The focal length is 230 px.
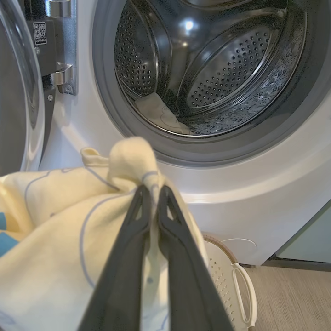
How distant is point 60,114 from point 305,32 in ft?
1.293

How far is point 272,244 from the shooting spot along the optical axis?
21.55 inches

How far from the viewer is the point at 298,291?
2.039 ft

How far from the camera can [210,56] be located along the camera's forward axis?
0.598m

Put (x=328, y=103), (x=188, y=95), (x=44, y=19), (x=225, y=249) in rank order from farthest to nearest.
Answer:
(x=188, y=95) → (x=225, y=249) → (x=328, y=103) → (x=44, y=19)

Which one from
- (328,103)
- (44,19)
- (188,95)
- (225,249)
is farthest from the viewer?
(188,95)

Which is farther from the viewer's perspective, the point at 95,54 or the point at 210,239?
the point at 210,239

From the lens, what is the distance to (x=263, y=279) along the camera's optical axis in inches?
24.38

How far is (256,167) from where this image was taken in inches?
16.37

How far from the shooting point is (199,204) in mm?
451

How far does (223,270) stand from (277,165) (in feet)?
0.811

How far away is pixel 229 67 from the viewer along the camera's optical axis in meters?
0.621

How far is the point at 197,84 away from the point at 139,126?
0.352 meters

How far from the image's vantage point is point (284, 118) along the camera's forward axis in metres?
0.360

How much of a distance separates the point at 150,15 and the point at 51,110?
39.2 centimetres

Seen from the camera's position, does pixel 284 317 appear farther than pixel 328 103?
Yes

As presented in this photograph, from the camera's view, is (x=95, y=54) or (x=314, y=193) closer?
(x=95, y=54)

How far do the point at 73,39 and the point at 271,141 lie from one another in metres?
0.335

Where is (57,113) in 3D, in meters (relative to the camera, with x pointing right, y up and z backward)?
(-0.165, 0.079, -0.333)

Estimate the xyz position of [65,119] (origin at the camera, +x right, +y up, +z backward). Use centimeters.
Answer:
(-15.7, 7.2, -34.3)

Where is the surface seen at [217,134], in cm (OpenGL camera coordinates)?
(10.2, 6.0, -44.4)

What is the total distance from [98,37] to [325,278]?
855mm

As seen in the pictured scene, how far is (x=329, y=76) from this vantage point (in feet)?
1.010
